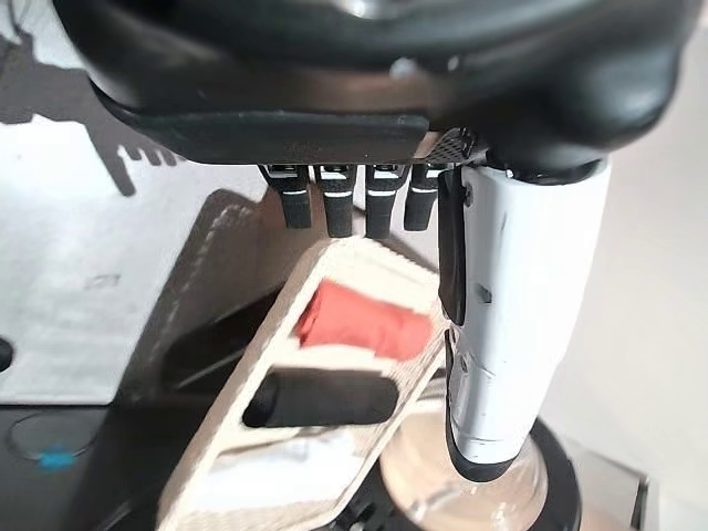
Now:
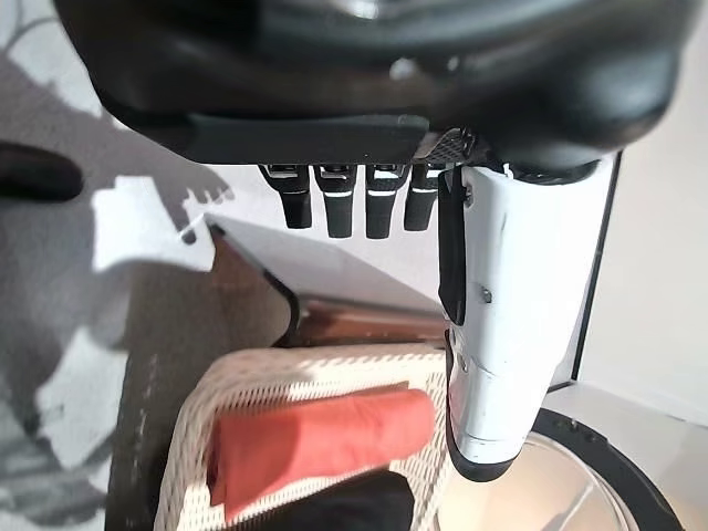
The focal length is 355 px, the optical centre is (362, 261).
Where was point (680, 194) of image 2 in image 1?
[627, 257]
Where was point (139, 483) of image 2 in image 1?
[156, 363]
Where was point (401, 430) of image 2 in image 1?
[415, 341]
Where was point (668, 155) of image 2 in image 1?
[626, 223]
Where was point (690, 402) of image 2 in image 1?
[592, 433]
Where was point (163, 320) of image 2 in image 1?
[214, 230]
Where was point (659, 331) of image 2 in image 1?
[583, 368]
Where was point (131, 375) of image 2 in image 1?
[177, 268]
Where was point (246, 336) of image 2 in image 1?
[270, 266]
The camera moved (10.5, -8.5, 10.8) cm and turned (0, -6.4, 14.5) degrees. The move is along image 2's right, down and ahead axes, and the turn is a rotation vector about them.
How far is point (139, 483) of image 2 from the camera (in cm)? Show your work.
In image 1: (156, 363)
Lens distortion: small
With the camera's turn undone = (156, 363) rotated by (0, 6.4, -14.5) degrees = (235, 399)
Shift in x = 235 - 139 = 96 px
Pixels from centre = 235 - 362 = -127 px
Depth = (focal length · move right - pixels from centre · move ahead) / shift = (355 · 10.5 - (-127) · 10.8) / 96 = (3727.5 - (-1371.6)) / 96 = 5099.1 / 96 = 53.1 cm
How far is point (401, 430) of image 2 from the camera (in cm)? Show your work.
In image 1: (415, 341)
Lens distortion: small
With the camera's turn undone = (415, 341) rotated by (0, 6.4, -14.5) degrees = (475, 322)
Shift in y = 322 - 430 = -108 px
Pixels from centre = 322 - 261 = 61 px
Depth = (focal length · move down - pixels from centre · move ahead) / shift = (355 · (-8.5) - 61 · 10.8) / (-108) = (-3017.5 - 658.8) / (-108) = -3676.3 / (-108) = 34.0 cm
